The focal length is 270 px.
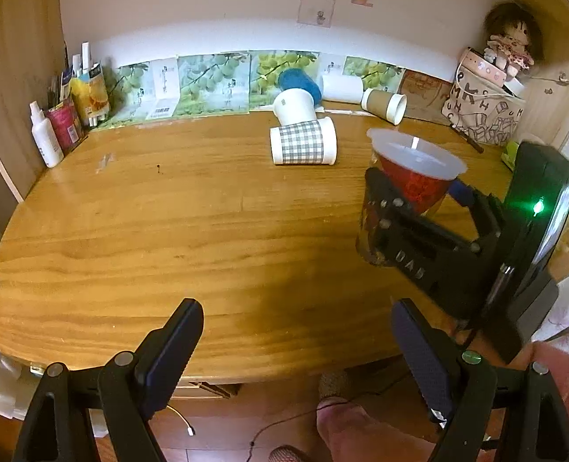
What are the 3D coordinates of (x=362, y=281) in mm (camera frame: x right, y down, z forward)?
(84, 55, 283)

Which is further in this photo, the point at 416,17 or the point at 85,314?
the point at 416,17

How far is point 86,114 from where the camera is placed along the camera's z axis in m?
0.410

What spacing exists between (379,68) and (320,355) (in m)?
0.608

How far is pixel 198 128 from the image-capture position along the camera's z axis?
1.458 ft

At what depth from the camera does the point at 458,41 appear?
0.454 m

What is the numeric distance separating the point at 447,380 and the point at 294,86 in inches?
21.56

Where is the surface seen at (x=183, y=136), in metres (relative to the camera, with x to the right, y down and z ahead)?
(-0.176, -0.163, 0.428)

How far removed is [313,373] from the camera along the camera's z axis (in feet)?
0.739

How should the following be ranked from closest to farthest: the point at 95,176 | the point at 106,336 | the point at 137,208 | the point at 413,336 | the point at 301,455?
the point at 413,336, the point at 106,336, the point at 137,208, the point at 95,176, the point at 301,455

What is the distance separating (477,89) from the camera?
0.466m

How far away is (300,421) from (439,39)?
1200 mm

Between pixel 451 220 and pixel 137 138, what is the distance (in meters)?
0.545

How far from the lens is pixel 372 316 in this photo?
0.847 feet

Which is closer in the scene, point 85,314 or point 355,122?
point 85,314

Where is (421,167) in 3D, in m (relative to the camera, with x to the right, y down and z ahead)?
(0.104, -0.049, 0.185)

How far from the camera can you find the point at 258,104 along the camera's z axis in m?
0.514

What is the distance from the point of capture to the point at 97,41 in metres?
0.365

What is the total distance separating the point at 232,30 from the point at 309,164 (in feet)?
1.104

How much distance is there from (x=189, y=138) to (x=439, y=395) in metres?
0.467

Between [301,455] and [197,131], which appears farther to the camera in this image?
[301,455]

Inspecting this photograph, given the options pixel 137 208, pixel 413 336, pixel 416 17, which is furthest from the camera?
pixel 416 17

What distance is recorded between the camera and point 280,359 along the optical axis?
22.7 centimetres
